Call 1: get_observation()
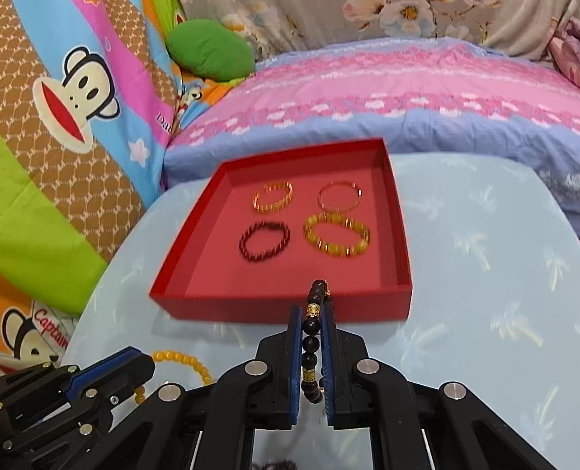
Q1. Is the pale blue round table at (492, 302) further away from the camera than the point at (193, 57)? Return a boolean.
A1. False

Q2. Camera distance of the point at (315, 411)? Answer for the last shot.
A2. About 18.2 centimeters.

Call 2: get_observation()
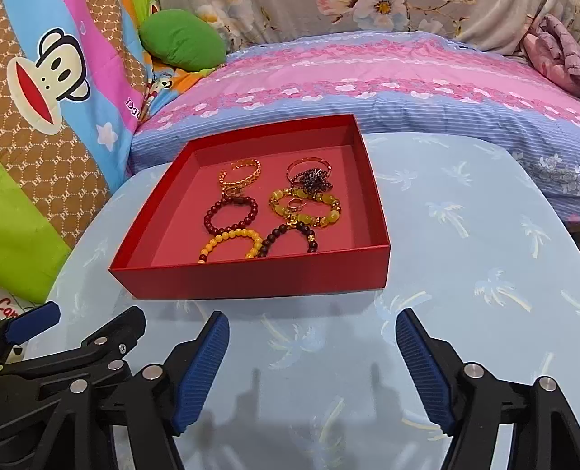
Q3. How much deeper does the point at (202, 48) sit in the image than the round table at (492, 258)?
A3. About 57.3 centimeters.

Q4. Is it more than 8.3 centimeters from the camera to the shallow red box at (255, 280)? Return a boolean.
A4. True

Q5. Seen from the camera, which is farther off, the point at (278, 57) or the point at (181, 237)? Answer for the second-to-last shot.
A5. The point at (278, 57).

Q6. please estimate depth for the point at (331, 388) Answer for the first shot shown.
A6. About 7.1 centimeters.

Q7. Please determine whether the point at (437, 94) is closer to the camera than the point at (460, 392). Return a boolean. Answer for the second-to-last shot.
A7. False

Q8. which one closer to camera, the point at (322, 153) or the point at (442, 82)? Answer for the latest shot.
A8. The point at (322, 153).

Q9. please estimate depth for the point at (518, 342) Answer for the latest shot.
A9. About 14.5 centimeters.

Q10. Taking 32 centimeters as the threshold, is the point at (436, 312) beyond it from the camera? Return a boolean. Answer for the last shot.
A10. False

